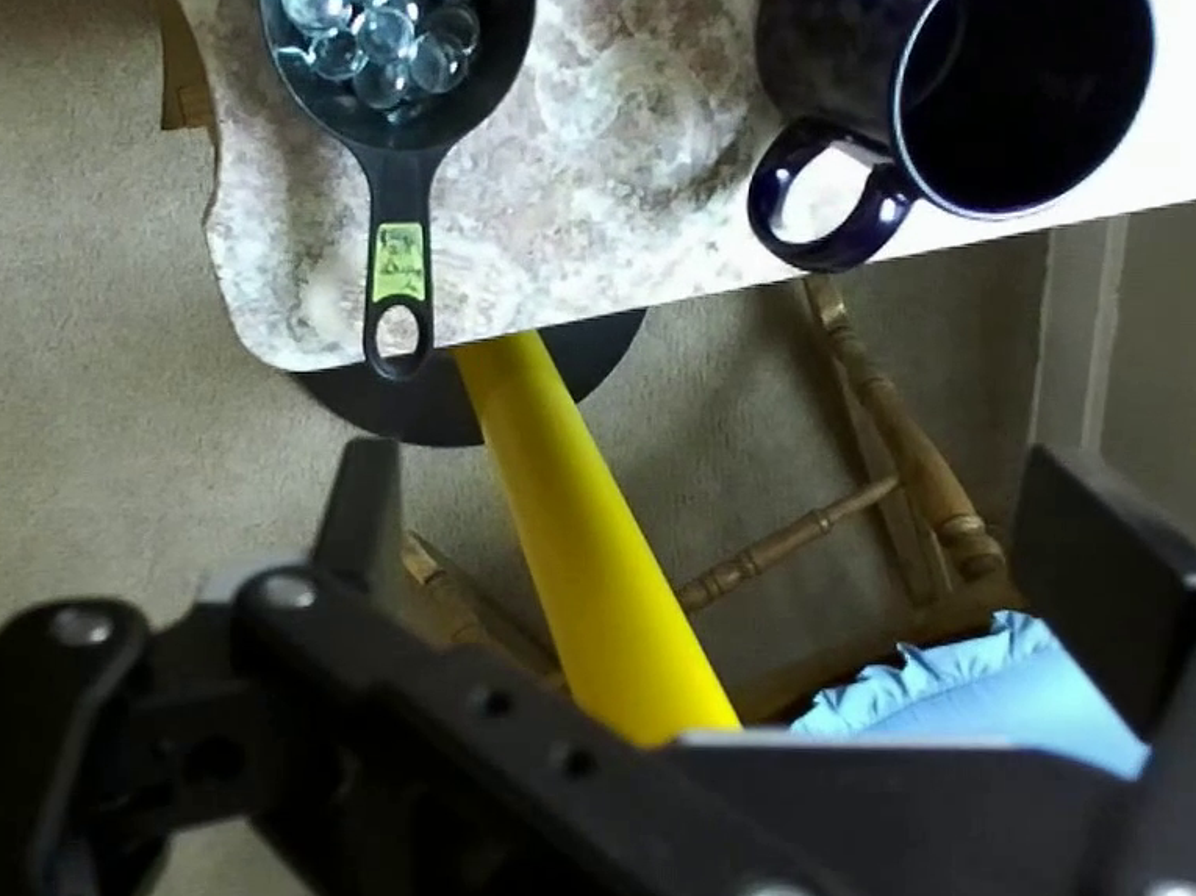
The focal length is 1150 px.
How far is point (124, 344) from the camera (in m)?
0.99
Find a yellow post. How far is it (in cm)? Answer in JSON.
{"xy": [576, 526], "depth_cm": 60.1}
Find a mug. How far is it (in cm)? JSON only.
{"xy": [841, 25], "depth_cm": 33.9}
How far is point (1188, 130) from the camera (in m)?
0.45
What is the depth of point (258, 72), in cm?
37.0
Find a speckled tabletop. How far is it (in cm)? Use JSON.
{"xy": [605, 213], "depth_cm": 41.5}
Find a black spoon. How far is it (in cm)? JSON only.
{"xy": [401, 183], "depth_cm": 35.5}
